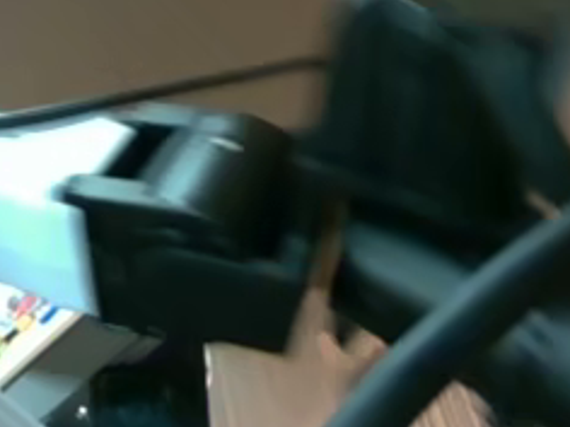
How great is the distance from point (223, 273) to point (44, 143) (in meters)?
0.080

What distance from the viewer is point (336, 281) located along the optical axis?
0.821 ft

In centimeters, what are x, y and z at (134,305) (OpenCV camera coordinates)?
(-5.1, 3.0, 25.9)

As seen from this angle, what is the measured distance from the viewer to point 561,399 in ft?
0.721

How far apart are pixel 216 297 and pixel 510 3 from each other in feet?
0.399

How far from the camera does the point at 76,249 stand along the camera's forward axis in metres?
0.255

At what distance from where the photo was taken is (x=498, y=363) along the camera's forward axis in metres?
0.228

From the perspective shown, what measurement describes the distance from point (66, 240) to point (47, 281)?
2.3 centimetres

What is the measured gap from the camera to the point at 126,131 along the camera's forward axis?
26.8 centimetres

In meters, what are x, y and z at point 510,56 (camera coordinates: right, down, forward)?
(0.056, -0.040, 0.199)

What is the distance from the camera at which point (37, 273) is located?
0.880 ft

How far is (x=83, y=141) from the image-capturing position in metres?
0.264

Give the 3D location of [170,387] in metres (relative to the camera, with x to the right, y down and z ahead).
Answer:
(-0.340, 0.507, 2.293)

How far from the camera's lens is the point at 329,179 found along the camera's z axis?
0.788ft

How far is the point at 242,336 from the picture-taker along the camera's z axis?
252 mm

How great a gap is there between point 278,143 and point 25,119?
92mm
